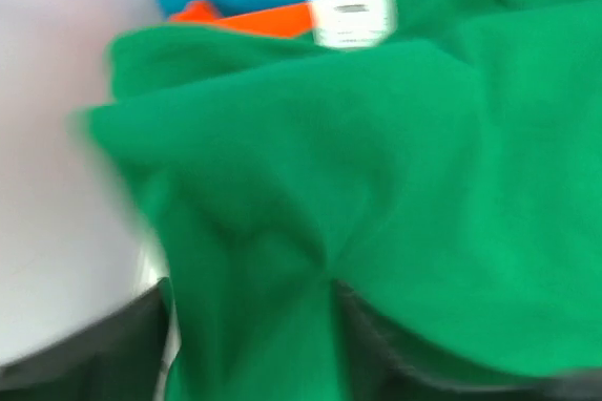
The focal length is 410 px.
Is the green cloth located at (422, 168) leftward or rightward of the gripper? right
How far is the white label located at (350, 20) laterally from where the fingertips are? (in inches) right by 1.7
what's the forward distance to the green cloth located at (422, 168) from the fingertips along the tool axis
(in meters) 0.045
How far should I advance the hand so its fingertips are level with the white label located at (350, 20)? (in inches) 4.7
